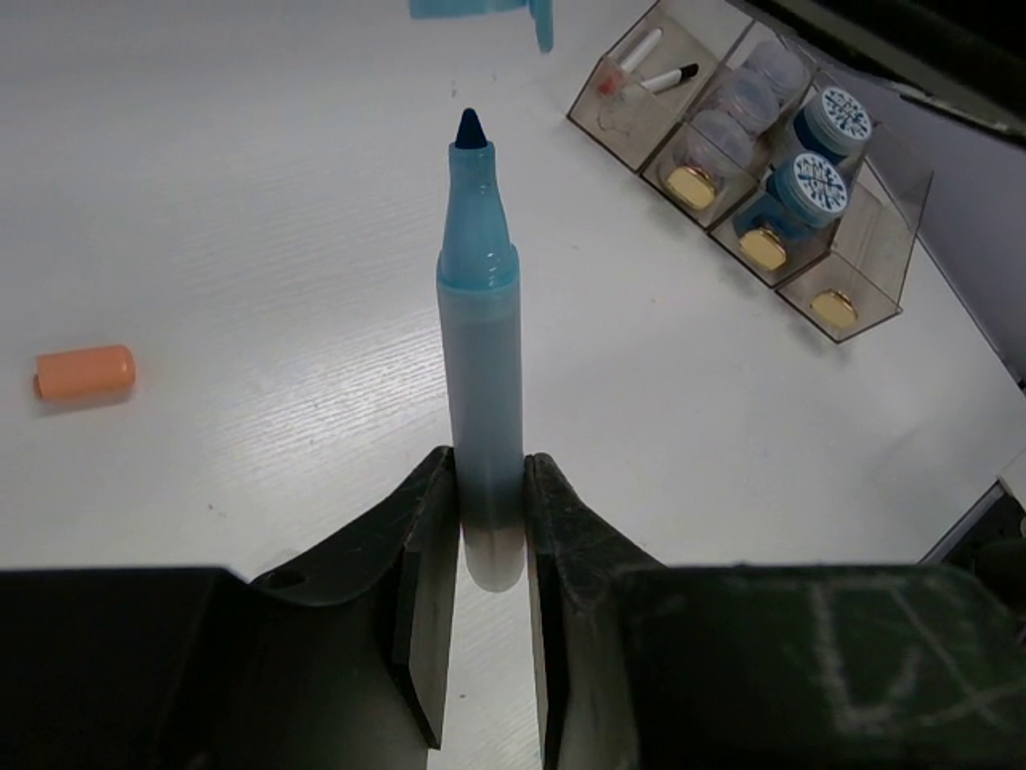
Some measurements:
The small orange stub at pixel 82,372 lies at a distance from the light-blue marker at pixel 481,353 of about 285 mm.
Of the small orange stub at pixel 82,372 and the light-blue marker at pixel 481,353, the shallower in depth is the light-blue marker.
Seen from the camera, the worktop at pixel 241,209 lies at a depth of 385 mm.
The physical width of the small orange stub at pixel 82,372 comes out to 24 mm.
